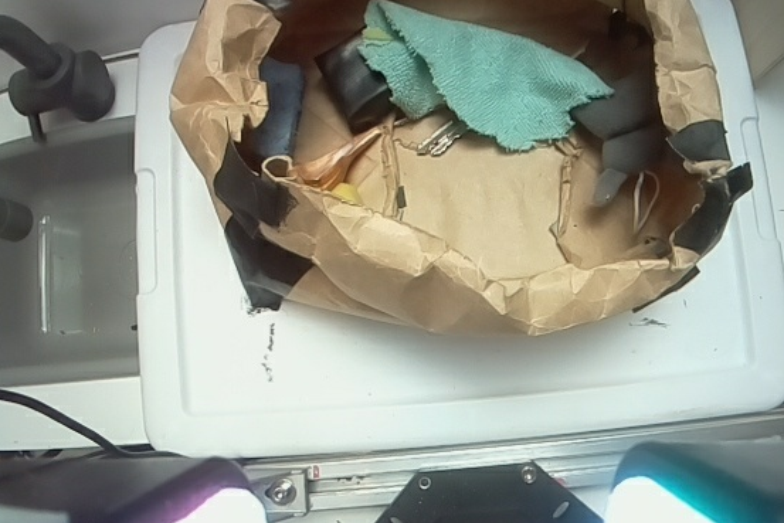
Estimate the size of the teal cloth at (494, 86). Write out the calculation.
Actual size ~ 13.2 cm
Opposite edges: (361, 43), (569, 111)
Size in the image = sqrt((569 - 361)**2 + (111 - 43)**2) = 219 px
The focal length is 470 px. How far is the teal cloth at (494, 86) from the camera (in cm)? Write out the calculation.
Depth = focal length * actual size / size in the image = 470 * 13.2 / 219 = 28.3 cm
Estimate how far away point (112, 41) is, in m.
0.317
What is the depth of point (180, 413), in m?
0.290
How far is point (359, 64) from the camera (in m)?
0.278
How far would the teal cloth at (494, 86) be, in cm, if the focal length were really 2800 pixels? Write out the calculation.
Depth = focal length * actual size / size in the image = 2800 * 13.2 / 219 = 168.8 cm
